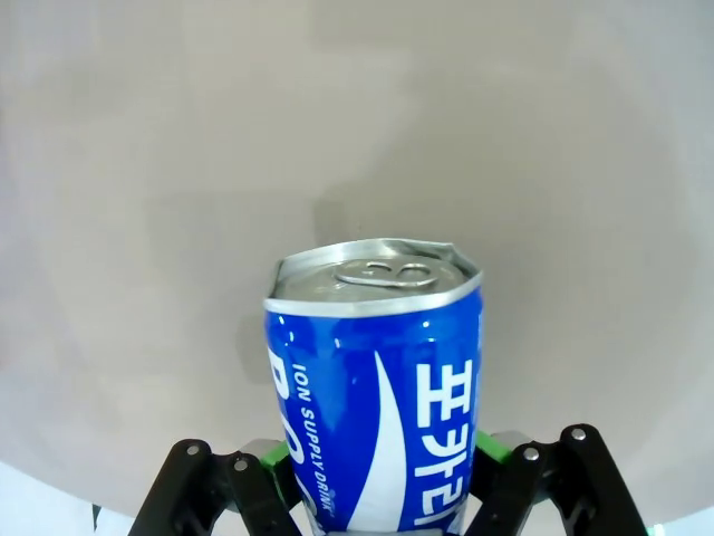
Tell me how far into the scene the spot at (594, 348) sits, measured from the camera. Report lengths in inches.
The spot at (594, 348) appears at a camera distance of 6.1 in.

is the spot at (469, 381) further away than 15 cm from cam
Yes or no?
no

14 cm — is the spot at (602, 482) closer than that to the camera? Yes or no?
yes

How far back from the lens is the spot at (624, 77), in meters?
The spot at (624, 77) appears at a camera distance of 0.101 m.

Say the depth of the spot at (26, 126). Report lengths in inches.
Looking through the camera, the spot at (26, 126) is about 5.1 in away.

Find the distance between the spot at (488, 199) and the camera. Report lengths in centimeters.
In this image, the depth of the spot at (488, 199) is roughly 12.9 cm.

